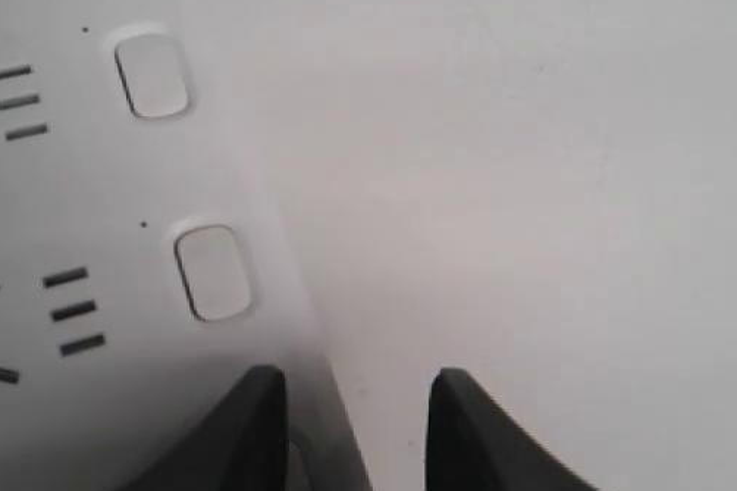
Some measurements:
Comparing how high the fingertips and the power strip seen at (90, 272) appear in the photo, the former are lower.
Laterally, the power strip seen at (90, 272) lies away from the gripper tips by 5 centimeters to the left.
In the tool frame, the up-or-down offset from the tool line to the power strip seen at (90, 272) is 3 centimeters up.
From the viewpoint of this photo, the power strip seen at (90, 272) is 12 centimeters away.
